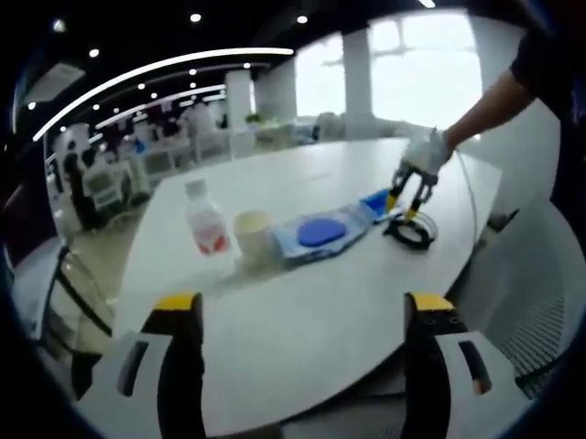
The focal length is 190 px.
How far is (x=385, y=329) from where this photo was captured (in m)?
0.21

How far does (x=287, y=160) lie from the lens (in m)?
0.98

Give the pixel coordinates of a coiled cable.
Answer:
(409, 230)

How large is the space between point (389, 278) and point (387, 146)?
1.28 m

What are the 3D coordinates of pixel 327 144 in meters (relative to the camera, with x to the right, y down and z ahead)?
(0.189, -0.498, 1.320)

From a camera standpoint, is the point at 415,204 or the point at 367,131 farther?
the point at 367,131

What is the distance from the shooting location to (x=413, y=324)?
7.3cm

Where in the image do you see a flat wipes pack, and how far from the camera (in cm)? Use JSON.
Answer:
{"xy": [320, 233], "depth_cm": 39.5}

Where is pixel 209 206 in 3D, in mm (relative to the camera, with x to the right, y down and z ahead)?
(-132, -12, 260)

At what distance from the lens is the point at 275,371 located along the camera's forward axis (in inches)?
6.87

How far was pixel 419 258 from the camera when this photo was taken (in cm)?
32.3

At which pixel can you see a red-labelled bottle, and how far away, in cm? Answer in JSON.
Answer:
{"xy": [207, 229], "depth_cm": 26.0}

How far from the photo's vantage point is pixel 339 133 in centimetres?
246.4

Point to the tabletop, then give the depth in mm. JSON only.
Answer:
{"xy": [302, 302], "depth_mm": 269}

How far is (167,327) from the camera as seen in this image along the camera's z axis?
61 millimetres

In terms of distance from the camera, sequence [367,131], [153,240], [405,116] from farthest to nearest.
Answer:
1. [405,116]
2. [367,131]
3. [153,240]

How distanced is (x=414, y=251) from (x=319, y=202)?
291 mm

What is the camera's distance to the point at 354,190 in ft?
2.00

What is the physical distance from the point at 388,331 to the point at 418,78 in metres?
2.86

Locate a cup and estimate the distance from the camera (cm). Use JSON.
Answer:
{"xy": [254, 236], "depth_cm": 30.1}

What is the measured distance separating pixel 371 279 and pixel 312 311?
4.44 inches

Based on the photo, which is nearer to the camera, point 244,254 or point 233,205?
point 244,254

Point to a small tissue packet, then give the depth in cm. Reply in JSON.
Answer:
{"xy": [375, 201], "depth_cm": 47.0}
